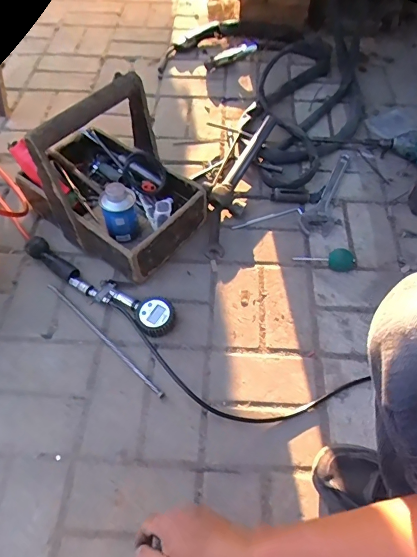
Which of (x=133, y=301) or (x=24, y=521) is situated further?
(x=133, y=301)

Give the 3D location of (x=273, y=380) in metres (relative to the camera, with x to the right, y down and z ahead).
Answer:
(0.115, 0.179, 0.714)

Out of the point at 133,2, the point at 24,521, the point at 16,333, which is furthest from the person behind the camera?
the point at 133,2

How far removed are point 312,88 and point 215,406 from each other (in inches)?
35.58

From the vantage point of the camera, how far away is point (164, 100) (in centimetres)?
113.1

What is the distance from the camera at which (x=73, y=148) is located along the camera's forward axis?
35.67 inches

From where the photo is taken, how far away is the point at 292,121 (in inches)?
40.87

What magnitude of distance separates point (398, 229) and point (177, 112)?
658mm

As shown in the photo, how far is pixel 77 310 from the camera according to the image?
2.560 ft

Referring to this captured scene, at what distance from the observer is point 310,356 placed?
0.737 meters

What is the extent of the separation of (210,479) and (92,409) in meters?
0.222

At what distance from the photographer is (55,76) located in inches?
47.39

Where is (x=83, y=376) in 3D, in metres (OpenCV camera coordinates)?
(-0.217, 0.171, 0.712)

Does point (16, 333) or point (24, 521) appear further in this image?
point (16, 333)

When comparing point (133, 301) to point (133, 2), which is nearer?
point (133, 301)

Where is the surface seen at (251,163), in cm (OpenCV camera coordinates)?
(10.3, -27.6, 97.8)

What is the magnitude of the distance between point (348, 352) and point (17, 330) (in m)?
0.613

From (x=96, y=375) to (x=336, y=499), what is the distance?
0.427 meters

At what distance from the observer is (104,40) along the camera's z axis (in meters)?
1.303

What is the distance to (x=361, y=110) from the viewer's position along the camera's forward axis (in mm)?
1050

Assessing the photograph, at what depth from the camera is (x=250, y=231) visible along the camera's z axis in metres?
0.885

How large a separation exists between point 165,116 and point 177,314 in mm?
632

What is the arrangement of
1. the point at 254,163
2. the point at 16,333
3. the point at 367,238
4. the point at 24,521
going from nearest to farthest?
the point at 24,521
the point at 16,333
the point at 367,238
the point at 254,163
